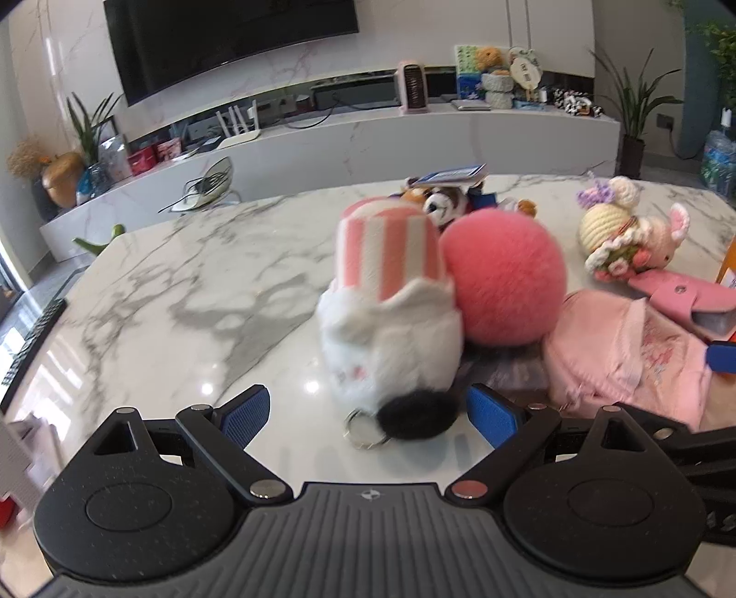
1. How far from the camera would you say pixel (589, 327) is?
16.1 cm
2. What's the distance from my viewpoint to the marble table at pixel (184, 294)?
31.6 cm
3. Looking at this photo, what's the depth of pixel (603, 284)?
24.2 cm
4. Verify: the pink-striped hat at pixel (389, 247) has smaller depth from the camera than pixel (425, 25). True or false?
true
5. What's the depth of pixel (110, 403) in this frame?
22.0 cm
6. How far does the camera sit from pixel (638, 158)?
120.8 cm
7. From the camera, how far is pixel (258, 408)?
12.6 cm
